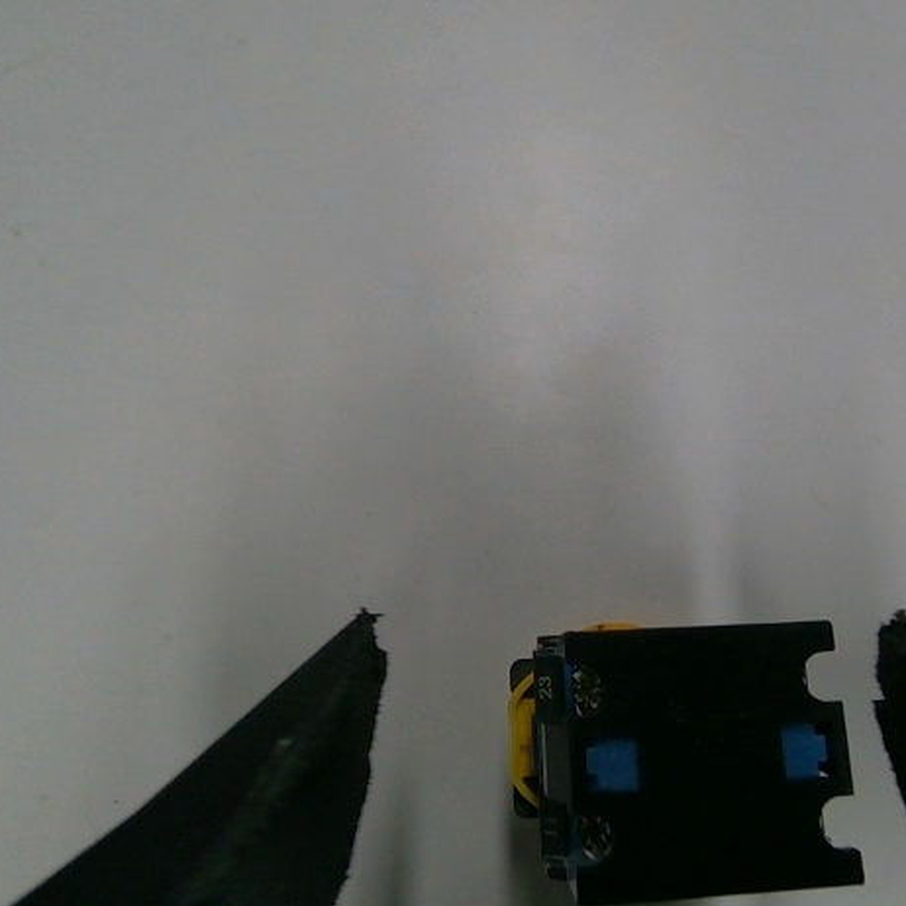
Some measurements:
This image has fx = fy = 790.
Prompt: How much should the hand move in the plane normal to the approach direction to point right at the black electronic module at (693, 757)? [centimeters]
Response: Right 0.7 centimeters and down 0.1 centimeters.

